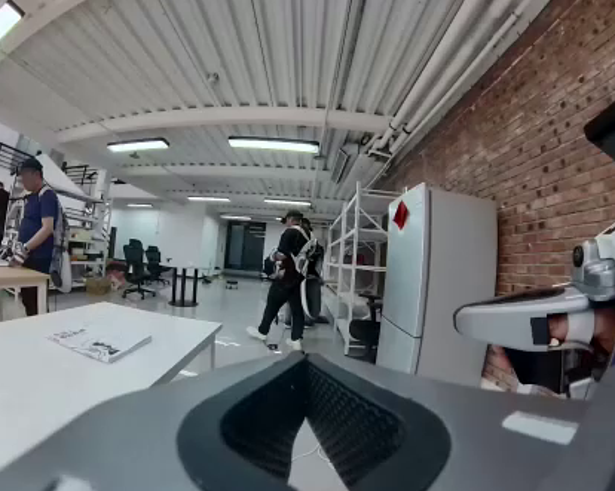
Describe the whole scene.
This is a large indoor workspace with a ribbed white ceiling, long ceiling lights and a brick wall on the right. A person in dark clothes and a cap stands in the middle near some white shelves, and another in a dark blue top stands at a table on the left. A white table is in the near left, and dark gripper parts fill the bottom of the view.

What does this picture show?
It shows a wide-angle view of an open workshop or office space where people are standing among tables, shelves and a tall pale cabinet.

Give an estimate of the distance between the white cabinet at <437, 285> and the spot at <397, 359>.
about 0.53 m

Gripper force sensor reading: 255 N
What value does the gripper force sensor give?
The gripper force sensor reads 255 N.

what's the real distance the book at <101, 341> to the spot at <389, 282>
about 1.54 m

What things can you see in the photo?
There are people, white tables, a book or pad of paper, a tall fridge-like cabinet, metal shelves, office chairs and a brick wall.

